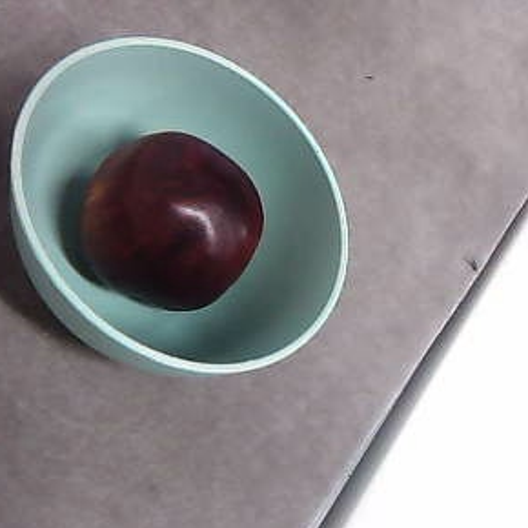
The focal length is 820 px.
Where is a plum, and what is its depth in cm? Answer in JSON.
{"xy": [173, 221], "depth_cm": 27.1}
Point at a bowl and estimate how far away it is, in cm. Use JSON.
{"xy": [308, 213], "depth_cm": 31.8}
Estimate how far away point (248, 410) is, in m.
0.330
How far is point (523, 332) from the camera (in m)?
0.424
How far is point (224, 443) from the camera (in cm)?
32.1
